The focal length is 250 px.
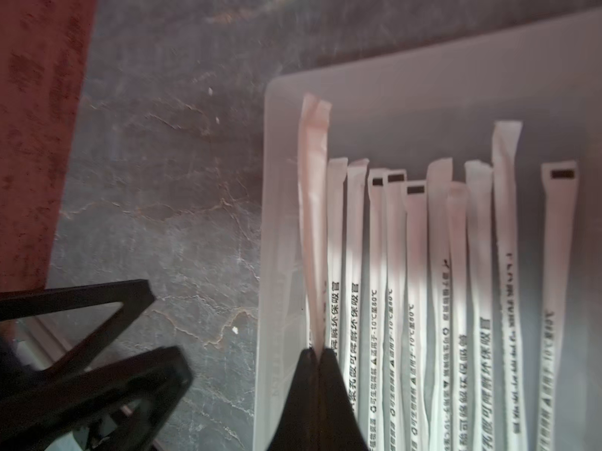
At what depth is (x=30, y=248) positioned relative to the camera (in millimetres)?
406

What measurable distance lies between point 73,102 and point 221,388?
17.27 inches

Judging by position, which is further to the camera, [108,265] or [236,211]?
[108,265]

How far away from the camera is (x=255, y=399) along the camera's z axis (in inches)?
9.04

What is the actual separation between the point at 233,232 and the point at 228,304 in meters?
0.06

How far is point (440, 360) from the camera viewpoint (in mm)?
154

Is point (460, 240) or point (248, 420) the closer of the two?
point (460, 240)

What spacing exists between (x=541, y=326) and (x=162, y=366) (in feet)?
0.61

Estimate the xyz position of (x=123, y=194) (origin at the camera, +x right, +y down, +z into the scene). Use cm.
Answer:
(-22.2, -3.6, 33.2)

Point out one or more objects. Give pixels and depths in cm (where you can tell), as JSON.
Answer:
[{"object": "boxed straws", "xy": [479, 273], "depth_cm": 14.5}, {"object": "storage box", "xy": [409, 100]}]

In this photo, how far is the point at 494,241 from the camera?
14.3 cm

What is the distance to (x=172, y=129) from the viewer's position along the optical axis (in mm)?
289

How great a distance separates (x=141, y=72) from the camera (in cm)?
31.8

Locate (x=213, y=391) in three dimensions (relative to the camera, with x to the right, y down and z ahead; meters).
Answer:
(-0.084, 0.149, 0.253)

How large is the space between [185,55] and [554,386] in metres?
0.40

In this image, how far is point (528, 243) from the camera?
13.5 cm

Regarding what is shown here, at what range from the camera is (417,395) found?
0.16 m

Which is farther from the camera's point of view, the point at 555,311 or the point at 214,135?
the point at 214,135
